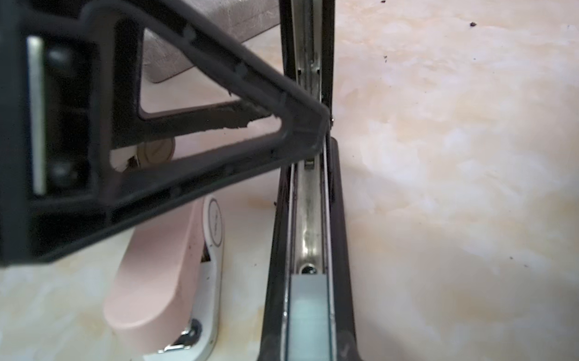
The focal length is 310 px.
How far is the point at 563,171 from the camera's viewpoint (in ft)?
0.517

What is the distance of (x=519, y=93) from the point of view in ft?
0.656

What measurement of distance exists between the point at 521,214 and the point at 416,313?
73 millimetres

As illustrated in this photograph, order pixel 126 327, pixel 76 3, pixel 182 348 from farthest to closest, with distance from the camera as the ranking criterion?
pixel 182 348 → pixel 126 327 → pixel 76 3

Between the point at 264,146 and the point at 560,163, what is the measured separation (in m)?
0.169

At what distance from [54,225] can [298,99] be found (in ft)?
0.213

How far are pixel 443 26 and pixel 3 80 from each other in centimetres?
30.1

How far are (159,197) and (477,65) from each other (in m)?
0.241

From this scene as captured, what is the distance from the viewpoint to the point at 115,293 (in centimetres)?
10.1

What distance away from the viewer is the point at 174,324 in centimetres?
10.0

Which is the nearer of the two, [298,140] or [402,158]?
[298,140]

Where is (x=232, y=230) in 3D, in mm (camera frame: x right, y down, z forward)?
(-27, 23, 155)

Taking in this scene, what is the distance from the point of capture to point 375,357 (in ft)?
0.375

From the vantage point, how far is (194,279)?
0.115 metres

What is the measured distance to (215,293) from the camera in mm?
130

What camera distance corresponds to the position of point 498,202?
5.91 inches

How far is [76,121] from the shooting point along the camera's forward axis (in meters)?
0.068

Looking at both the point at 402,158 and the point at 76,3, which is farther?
the point at 402,158

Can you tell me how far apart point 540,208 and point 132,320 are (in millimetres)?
178

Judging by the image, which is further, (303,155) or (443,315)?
(443,315)

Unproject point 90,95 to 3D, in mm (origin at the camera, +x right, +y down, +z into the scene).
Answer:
(-41, -17, 67)

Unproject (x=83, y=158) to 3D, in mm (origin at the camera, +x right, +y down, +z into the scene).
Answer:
(-45, -4, 70)

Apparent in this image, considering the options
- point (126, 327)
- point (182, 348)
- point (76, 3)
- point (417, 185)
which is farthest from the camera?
point (417, 185)
